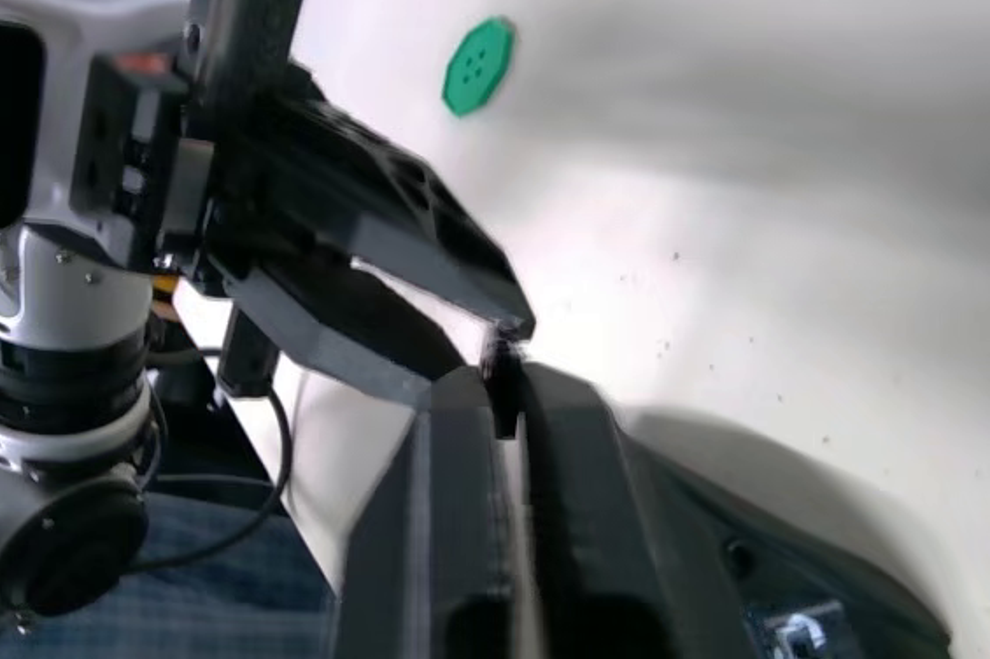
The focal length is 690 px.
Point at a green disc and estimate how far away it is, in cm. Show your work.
Pixel: (479, 67)
Endpoints: (452, 113), (505, 18)
Apparent span = sqrt((505 - 452)^2 + (113 - 18)^2) = 109 px
Actual span: about 4.7 cm
Depth = focal length * actual span / apparent span = 690 * 4.7 / 109 = 29.8 cm
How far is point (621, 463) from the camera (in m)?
0.071
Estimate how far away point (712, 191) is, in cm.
20.4
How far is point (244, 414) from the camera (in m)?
0.468
